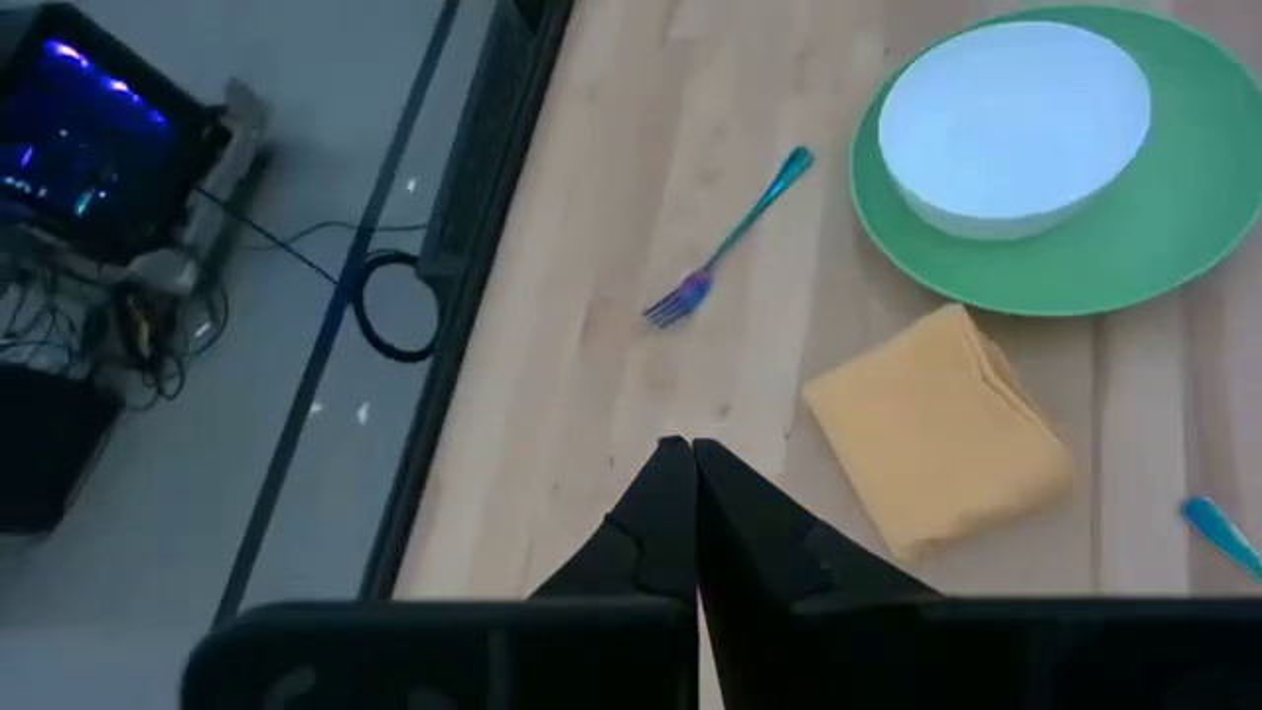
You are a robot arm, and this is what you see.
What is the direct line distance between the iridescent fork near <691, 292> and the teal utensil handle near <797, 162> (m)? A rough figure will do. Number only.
0.15
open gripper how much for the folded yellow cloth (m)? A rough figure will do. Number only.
0.11
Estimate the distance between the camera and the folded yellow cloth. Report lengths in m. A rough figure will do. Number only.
0.39
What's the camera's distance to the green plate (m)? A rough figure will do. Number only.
0.42
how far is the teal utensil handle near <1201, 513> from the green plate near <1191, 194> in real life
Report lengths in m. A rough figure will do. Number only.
0.21
